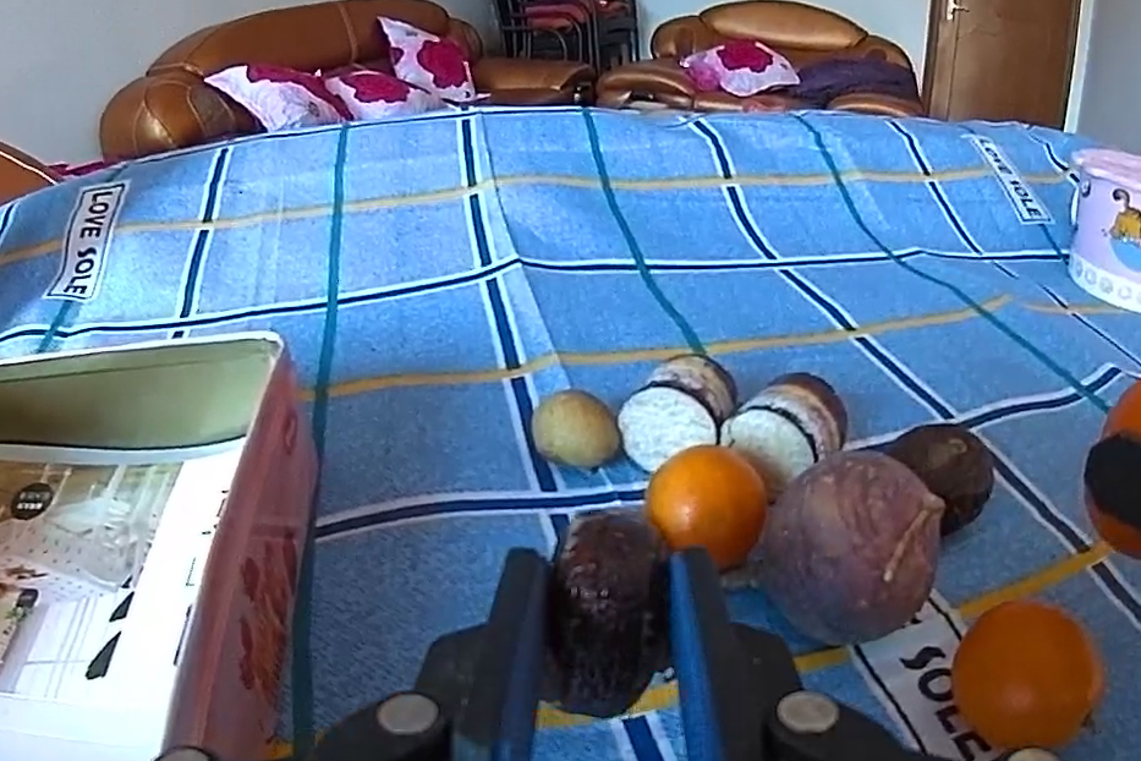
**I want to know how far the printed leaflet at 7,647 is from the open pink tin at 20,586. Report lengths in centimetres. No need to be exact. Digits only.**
3

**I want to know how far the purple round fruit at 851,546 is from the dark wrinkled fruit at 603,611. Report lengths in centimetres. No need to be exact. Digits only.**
7

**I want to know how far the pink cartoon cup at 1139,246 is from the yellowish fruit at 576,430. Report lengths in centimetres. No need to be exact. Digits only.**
37

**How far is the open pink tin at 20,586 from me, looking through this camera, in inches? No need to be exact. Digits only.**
7

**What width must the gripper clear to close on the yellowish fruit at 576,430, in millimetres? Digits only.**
28

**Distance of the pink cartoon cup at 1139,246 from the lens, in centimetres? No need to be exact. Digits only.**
36

